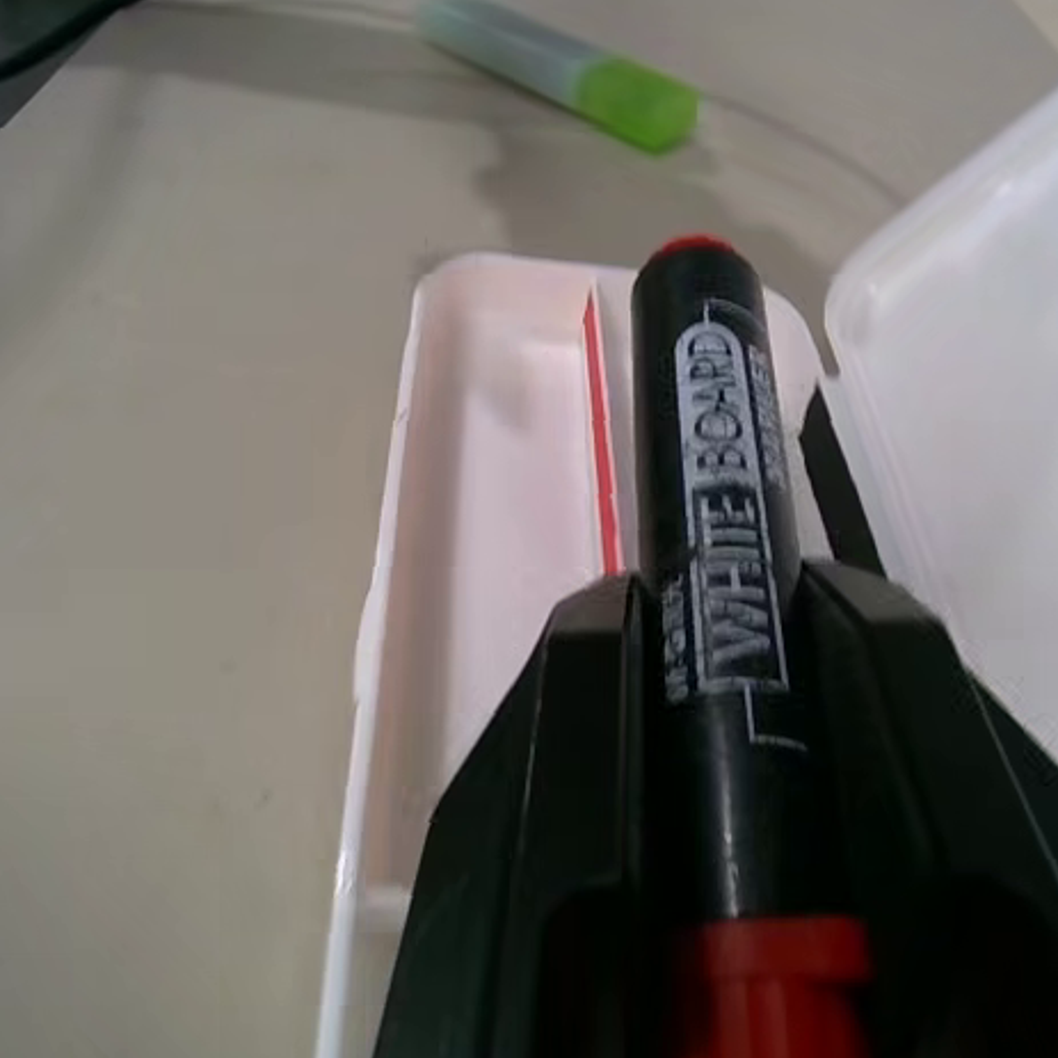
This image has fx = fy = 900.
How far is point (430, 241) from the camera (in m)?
0.245
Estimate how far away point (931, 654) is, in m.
0.072
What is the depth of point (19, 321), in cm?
20.6
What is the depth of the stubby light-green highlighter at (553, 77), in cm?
29.1
